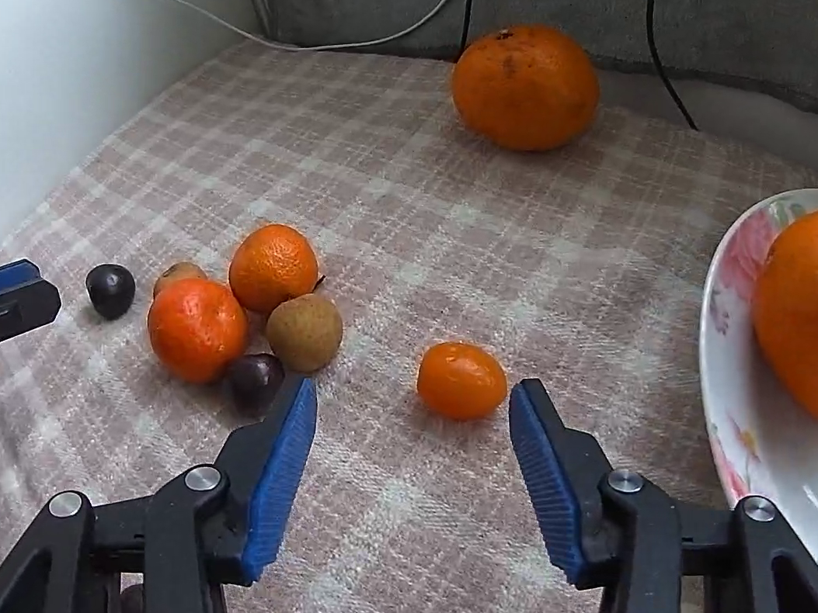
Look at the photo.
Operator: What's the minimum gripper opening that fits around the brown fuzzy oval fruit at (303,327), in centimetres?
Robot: Roughly 2.7 centimetres.
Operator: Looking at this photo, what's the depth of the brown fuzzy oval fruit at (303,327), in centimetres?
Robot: 16.1 centimetres, roughly.
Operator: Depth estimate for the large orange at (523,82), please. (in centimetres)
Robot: 19.8 centimetres or so.
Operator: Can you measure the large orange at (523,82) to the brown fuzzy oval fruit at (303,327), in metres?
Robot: Around 0.140 metres, point to point.
